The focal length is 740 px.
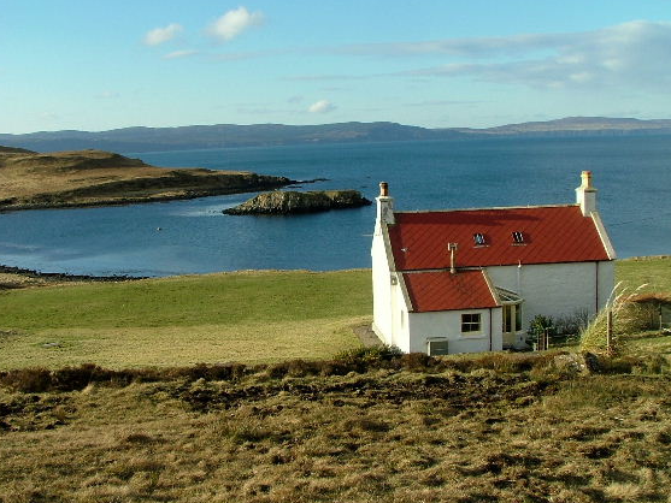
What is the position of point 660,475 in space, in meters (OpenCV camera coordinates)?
(6.61, 4.56, 15.13)

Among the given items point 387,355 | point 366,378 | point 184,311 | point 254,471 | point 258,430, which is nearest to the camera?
point 254,471

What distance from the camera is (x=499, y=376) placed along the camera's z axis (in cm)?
2435

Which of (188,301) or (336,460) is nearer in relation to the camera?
(336,460)

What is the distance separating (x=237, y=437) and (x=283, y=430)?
129 centimetres

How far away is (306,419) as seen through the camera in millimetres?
19871

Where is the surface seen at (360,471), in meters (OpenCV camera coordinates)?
(0.54, 4.66, 15.79)

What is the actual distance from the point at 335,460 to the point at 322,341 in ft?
56.4

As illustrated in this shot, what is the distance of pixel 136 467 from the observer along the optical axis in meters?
16.3

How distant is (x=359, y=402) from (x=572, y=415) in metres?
5.99

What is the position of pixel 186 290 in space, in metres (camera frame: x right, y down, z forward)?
(-10.06, 2.64, 49.85)

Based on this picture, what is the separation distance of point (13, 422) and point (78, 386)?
4.10 metres

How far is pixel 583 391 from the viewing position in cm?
2163

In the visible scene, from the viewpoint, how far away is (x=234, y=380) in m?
25.0

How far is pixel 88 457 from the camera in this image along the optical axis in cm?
1702

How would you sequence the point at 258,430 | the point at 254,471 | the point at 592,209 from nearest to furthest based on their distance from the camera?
1. the point at 254,471
2. the point at 258,430
3. the point at 592,209

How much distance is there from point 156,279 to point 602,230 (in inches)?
1291

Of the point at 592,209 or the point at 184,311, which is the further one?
the point at 184,311

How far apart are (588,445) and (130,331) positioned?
2744 centimetres

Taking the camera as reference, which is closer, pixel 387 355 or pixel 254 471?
pixel 254 471

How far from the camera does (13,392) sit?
24.3 meters

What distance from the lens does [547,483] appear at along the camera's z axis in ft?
49.1

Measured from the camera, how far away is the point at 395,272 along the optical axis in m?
32.5
